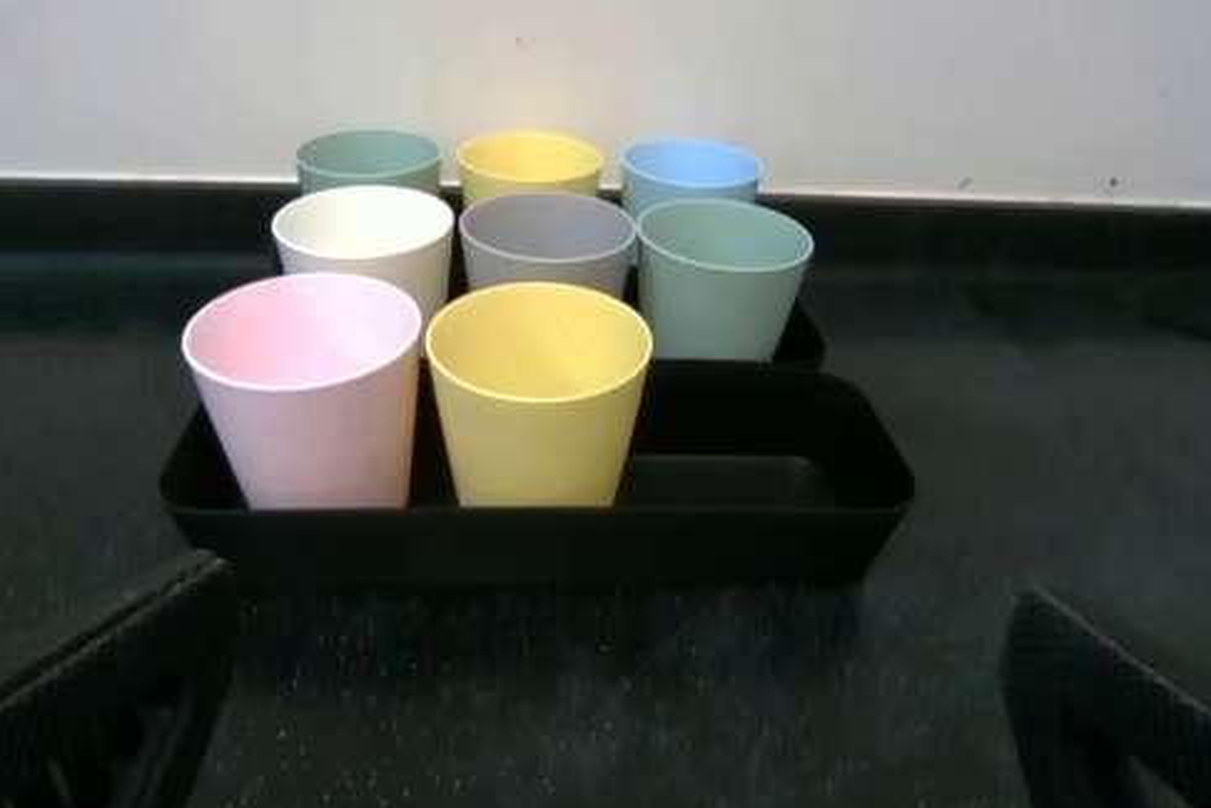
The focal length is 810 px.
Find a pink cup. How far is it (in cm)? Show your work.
Pixel: (300, 345)
Edges: (301, 275), (301, 507)
Size in pixels = 507 - 275 = 232 px
True size ~ 8.4 cm
Distance = focal length * true size / size in pixels = 810 * 8.4 / 232 = 29.3 cm
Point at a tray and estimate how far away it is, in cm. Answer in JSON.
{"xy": [771, 487], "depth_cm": 34.2}
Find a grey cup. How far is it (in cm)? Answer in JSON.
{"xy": [541, 238], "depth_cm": 36.8}
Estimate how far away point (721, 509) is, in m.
0.27
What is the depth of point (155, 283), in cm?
46.7
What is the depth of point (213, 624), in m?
0.10
